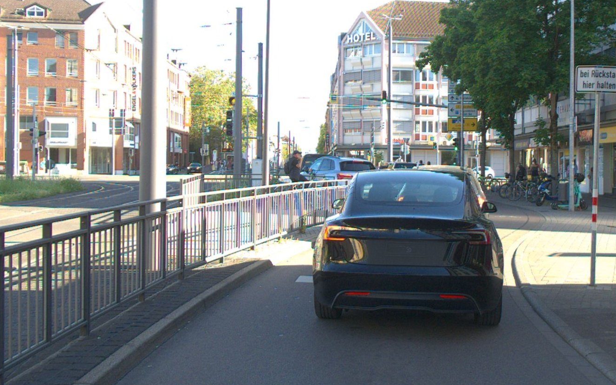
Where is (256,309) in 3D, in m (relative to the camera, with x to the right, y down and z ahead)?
(-0.53, 1.16, 7.91)

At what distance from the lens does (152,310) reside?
7.19 m

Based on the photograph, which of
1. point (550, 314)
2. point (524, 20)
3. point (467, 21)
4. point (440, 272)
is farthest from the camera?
point (467, 21)

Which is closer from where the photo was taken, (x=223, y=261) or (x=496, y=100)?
(x=223, y=261)

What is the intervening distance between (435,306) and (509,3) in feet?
79.1

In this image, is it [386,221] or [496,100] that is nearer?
[386,221]

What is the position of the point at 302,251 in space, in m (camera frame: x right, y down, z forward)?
(-0.08, 0.93, 12.61)

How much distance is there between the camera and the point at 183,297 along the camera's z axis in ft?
25.6

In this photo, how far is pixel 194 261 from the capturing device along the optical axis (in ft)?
30.8

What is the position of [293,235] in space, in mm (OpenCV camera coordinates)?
(-265, 744, 13684)

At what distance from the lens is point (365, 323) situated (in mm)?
6731

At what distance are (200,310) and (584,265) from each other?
6.25 m

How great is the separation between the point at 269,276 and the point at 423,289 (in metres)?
3.84

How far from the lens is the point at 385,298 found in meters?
6.53

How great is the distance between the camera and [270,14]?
12.9 meters

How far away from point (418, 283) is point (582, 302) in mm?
2655

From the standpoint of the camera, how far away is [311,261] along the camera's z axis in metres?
11.6

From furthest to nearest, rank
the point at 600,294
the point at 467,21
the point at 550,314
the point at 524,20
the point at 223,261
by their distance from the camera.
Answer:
the point at 467,21 → the point at 524,20 → the point at 223,261 → the point at 600,294 → the point at 550,314

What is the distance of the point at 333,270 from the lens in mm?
6854

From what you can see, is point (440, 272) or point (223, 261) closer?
point (440, 272)

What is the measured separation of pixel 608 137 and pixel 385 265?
27296mm

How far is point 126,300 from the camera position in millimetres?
7107

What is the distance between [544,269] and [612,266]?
120cm
